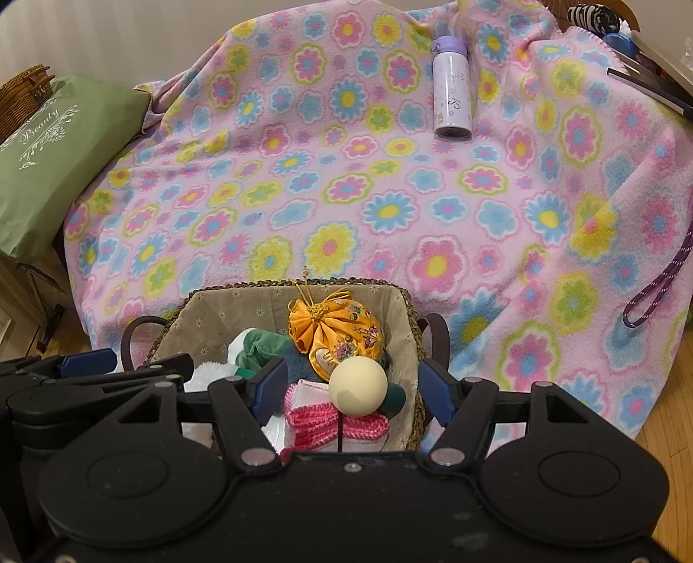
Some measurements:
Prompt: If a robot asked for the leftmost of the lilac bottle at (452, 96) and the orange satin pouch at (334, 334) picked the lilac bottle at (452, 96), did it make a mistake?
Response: yes

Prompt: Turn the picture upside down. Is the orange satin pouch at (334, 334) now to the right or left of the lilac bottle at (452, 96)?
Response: right

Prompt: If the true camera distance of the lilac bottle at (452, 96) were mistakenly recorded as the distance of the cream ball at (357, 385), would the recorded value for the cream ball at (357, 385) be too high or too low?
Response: too high

